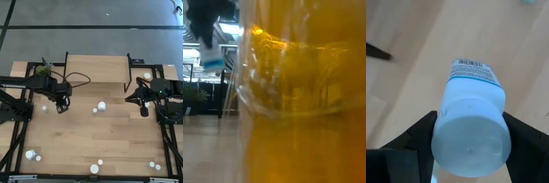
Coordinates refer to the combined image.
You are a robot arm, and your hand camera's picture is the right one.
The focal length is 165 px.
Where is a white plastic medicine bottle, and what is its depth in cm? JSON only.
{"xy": [471, 118], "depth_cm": 7.4}
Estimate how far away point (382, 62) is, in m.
0.275
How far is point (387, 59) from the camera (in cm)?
27.3
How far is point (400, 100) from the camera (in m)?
0.282
